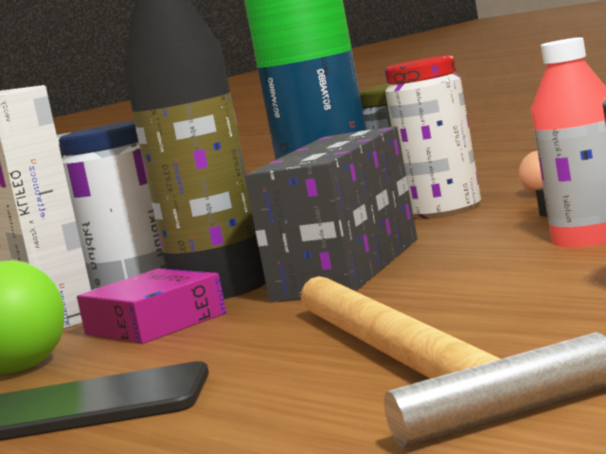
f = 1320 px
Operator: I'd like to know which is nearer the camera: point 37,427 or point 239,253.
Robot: point 37,427
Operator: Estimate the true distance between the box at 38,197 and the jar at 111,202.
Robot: 7.4cm
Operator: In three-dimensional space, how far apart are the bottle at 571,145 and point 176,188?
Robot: 29.0cm
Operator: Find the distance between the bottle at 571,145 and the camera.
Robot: 93.1cm
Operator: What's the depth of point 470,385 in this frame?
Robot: 61.1cm
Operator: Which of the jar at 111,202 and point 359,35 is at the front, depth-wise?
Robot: the jar at 111,202
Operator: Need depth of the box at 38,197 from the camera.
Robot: 98.6cm
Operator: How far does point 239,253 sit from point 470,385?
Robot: 41.3cm
